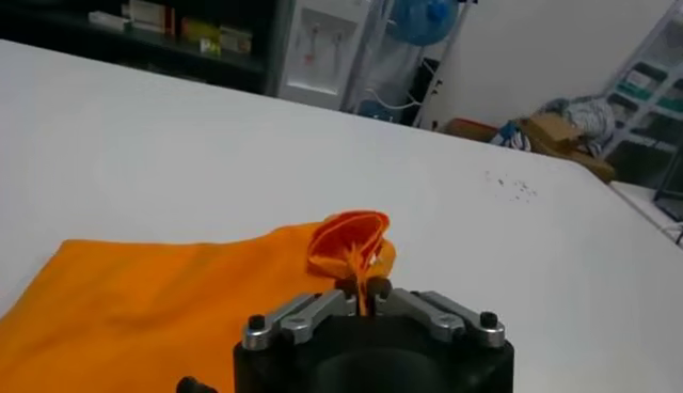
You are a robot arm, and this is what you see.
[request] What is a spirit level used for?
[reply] A spirit level is used to check whether a surface is perfectly horizontal or vertical.
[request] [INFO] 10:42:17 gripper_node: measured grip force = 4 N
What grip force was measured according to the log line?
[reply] The measured grip force was 4 N.
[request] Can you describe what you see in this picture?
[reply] A black and silver gripper is pinching a piece of orange cloth on a white table, with shelves, a water dispenser and some clutter in the background.
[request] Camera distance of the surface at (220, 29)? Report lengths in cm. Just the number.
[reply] 160.1
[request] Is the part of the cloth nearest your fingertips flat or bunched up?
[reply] It is bunched up and gathered between the fingertips.
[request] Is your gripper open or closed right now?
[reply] Closed, pinching some cloth
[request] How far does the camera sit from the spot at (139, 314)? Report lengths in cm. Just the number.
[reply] 25.5
